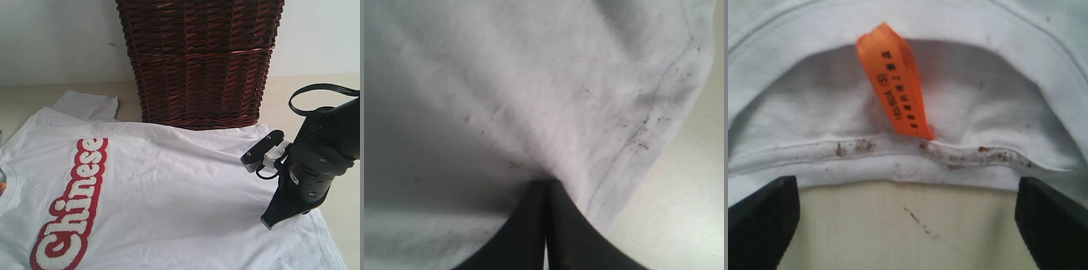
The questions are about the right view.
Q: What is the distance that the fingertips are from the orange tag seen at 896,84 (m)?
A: 0.050 metres
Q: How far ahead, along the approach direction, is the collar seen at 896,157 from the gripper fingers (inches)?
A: 0.5 inches
